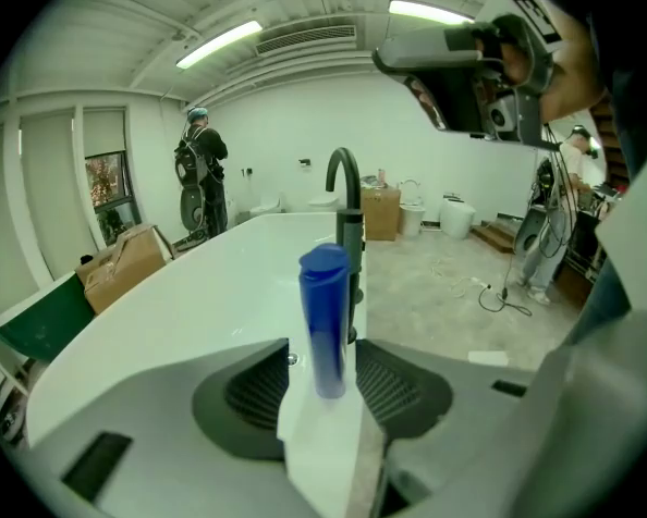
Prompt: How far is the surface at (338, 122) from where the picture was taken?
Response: 207.5 cm

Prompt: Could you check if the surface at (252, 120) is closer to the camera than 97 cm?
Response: no

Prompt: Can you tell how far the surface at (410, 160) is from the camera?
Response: 214.7 cm

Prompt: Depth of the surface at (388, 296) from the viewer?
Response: 110.3 cm

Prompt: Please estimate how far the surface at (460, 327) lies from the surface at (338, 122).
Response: 288.2 cm

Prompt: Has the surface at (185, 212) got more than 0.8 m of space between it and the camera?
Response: yes

